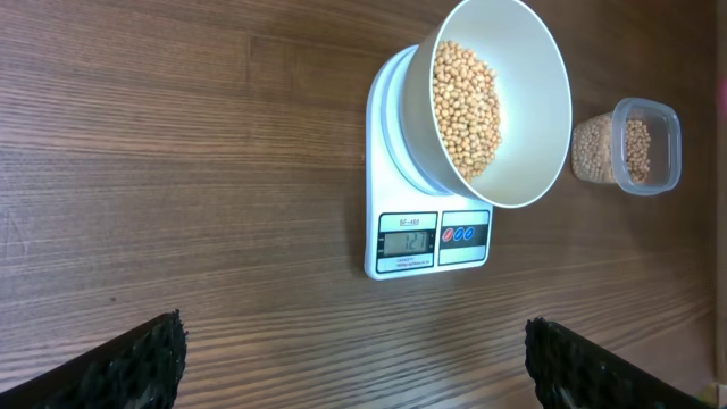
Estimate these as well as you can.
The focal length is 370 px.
Give the lateral move that would center the gripper on the scale at <427, 225>. right by 60 mm
how to center the jaws on the white bowl at <495, 27>? left or right, up or down, how much right by 114 mm; up by 71 mm
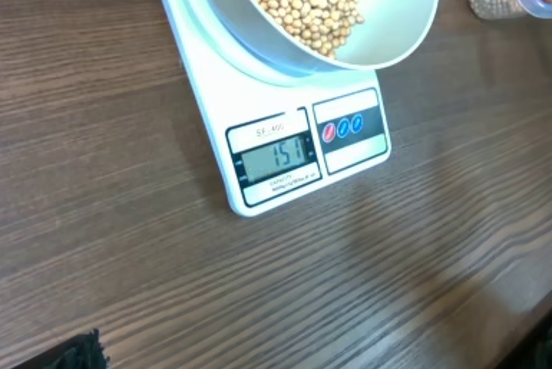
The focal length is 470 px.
Give the lateral move that would center the gripper on the display at <278, 155>. left by 37 mm
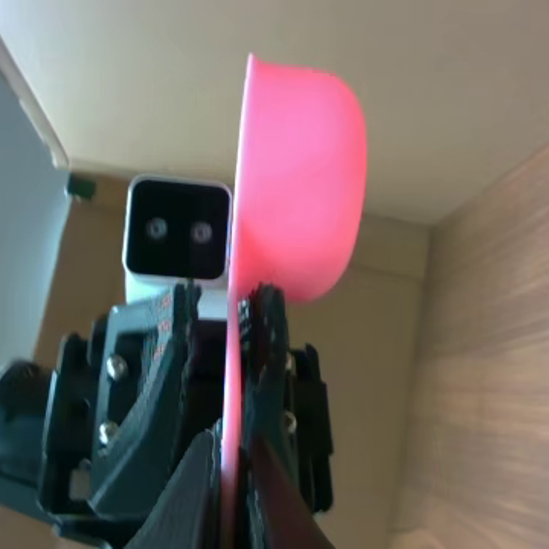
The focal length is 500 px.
Give the lateral move that would center the gripper on the pink plastic scoop at <301, 177>. right by 16 mm
